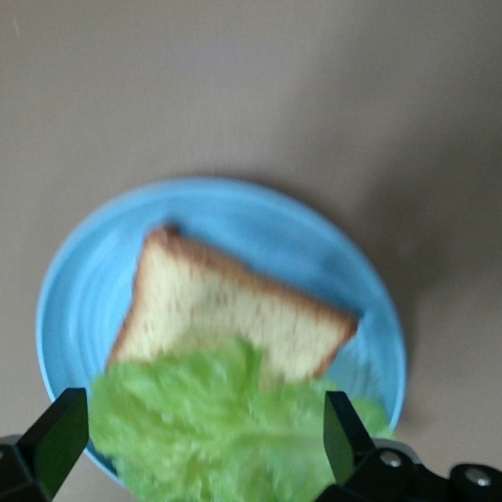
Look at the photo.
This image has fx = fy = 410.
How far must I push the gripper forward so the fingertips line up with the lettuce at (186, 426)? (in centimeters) 1.4
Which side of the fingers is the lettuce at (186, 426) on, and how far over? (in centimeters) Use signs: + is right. -1.1
